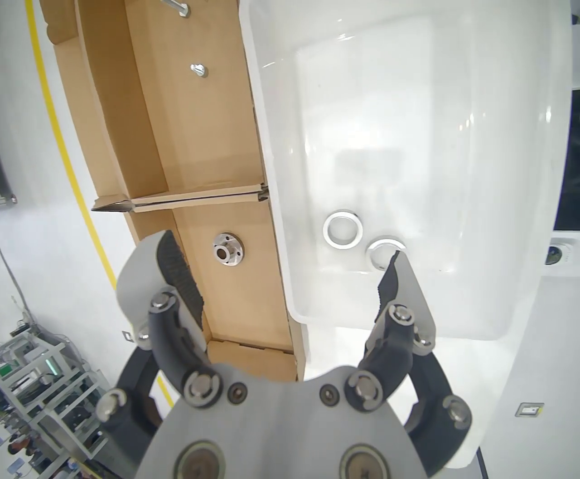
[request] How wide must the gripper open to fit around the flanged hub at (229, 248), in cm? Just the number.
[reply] 4.7
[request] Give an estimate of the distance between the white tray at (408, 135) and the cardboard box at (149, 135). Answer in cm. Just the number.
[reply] 36.0
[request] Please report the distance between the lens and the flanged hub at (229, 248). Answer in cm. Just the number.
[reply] 33.6
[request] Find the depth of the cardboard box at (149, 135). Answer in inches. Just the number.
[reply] 12.9
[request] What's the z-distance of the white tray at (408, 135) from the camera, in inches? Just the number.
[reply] 8.8
